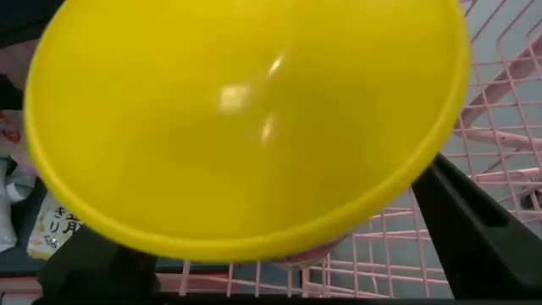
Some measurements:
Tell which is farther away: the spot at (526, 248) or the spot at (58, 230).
The spot at (58, 230).
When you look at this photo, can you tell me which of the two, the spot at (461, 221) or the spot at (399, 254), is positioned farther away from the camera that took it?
The spot at (399, 254).
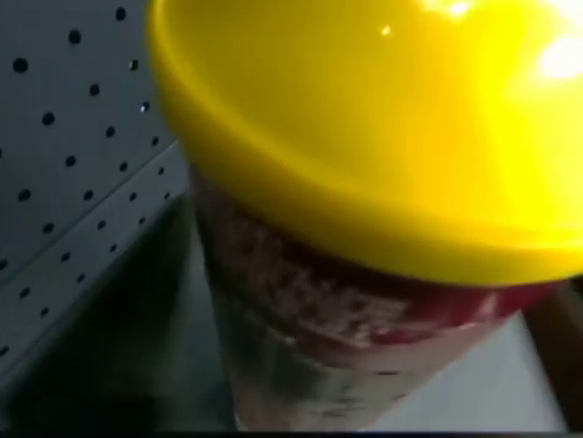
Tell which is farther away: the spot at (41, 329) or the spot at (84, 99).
The spot at (41, 329).
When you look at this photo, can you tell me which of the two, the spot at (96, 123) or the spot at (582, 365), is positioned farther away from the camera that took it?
The spot at (96, 123).
